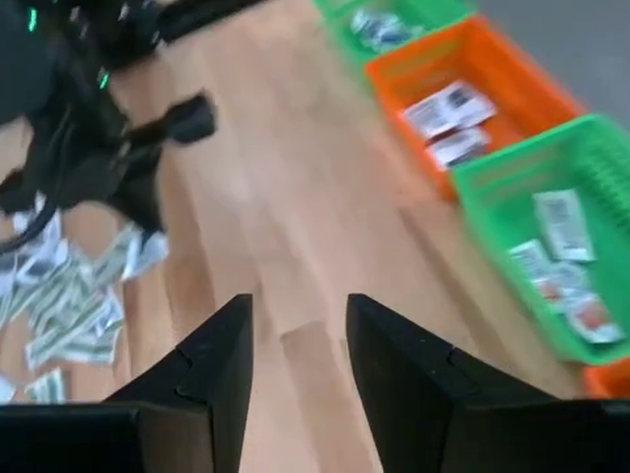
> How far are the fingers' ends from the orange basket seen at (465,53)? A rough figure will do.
40 cm
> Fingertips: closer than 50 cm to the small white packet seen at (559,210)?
yes
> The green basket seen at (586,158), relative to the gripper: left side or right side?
right
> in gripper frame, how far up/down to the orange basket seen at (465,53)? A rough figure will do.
up by 8 cm
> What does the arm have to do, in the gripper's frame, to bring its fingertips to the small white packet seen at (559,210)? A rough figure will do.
right by 21 cm; down by 4 cm; forward by 21 cm
